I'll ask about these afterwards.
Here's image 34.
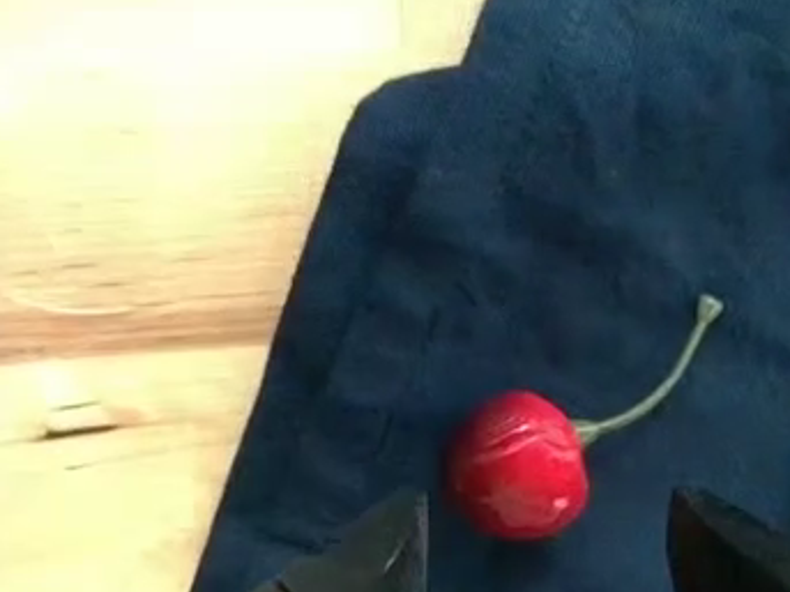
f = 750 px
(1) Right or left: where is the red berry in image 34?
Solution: right
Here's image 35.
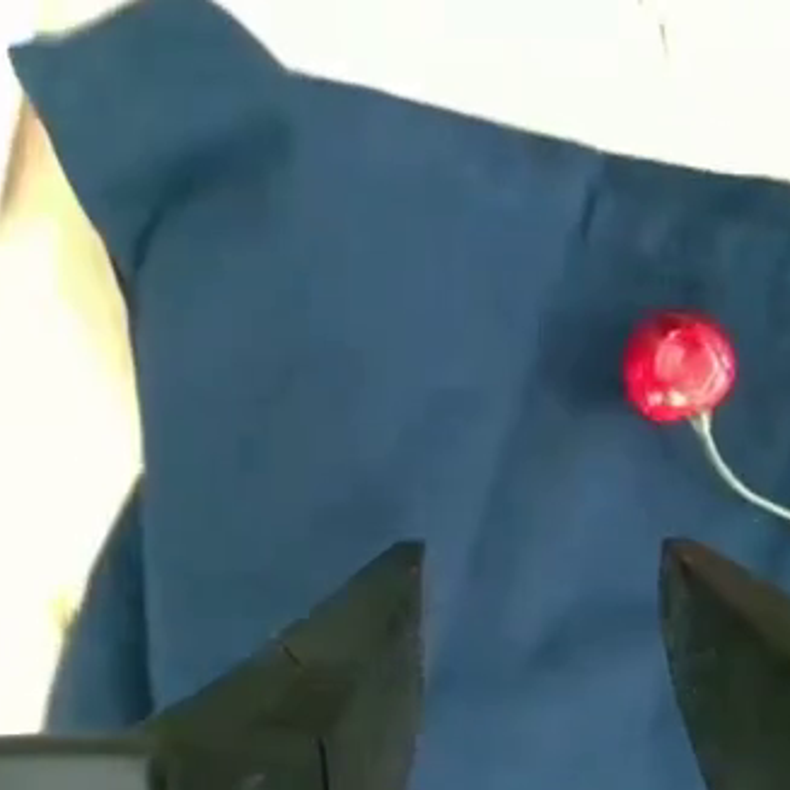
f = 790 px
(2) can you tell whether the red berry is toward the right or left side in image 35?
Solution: right
